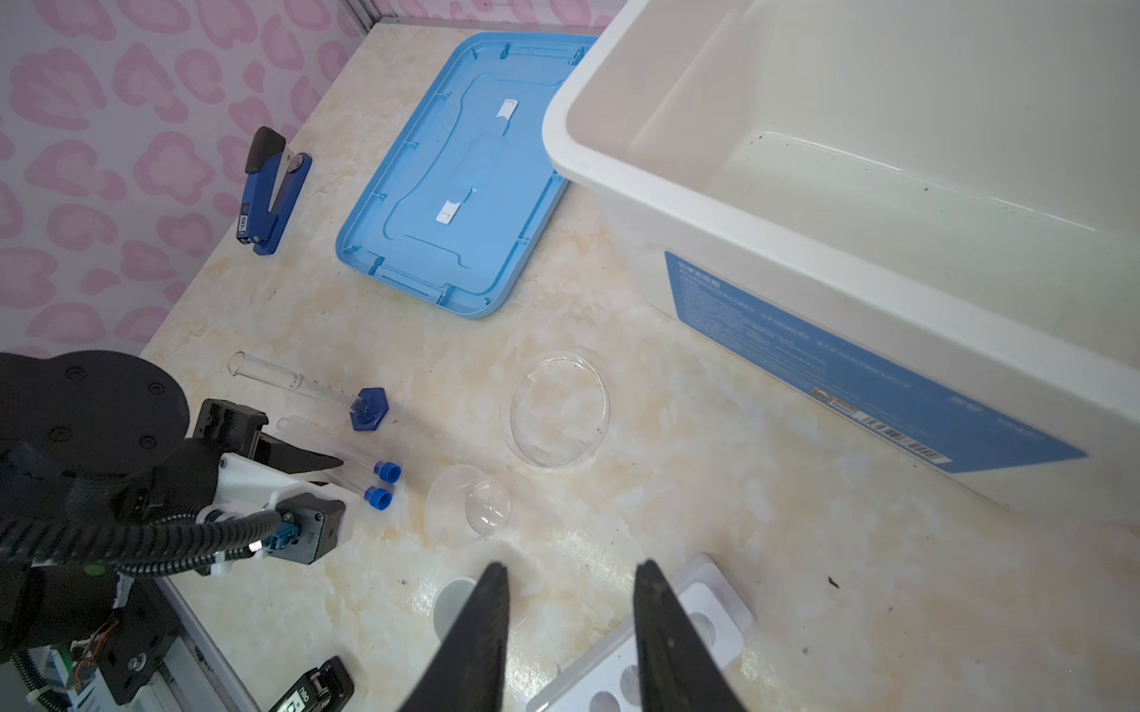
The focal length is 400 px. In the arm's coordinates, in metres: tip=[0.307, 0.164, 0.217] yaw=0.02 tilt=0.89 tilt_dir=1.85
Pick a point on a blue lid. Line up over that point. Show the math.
Blue lid: pixel (445, 223)
Where the gripper would land: (653, 548)
Gap right in the image ≈ -0.194 m
Gap up in the image ≈ 0.303 m
Image right, in the arm's axes = (cos(yaw), sin(yaw)) = (cos(0.02), sin(0.02)) = (1.000, 0.020)
Image up, in the arm's axes = (-sin(yaw), cos(yaw)) = (-0.020, 1.000)
Move = gap right · image right + gap up · image up = -0.194 · (1.000, 0.020) + 0.303 · (-0.020, 1.000) = (-0.200, 0.299) m
Goal = tip + move = (0.307, 0.164) + (-0.200, 0.299) = (0.107, 0.463) m
Length of the move = √((-0.200)² + 0.299²) = 0.360 m
Lined up already (within 0.02 m)? 0.360 ≥ 0.02, so no
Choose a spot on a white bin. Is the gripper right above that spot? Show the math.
White bin: pixel (873, 164)
Where the gripper would land: (653, 548)
Gap right in the image ≈ 0.197 m
Gap up in the image ≈ 0.260 m
Image right, in the arm's axes = (cos(yaw), sin(yaw)) = (cos(0.02), sin(0.02)) = (1.000, 0.020)
Image up, in the arm's axes = (-sin(yaw), cos(yaw)) = (-0.020, 1.000)
Move = gap right · image right + gap up · image up = 0.197 · (1.000, 0.020) + 0.260 · (-0.020, 1.000) = (0.192, 0.264) m
Goal = tip + move = (0.307, 0.164) + (0.192, 0.264) = (0.499, 0.428) m
Length of the move = √(0.192² + 0.264²) = 0.326 m
Lined up (within 0.02 m)? 0.326 ≥ 0.02, so no
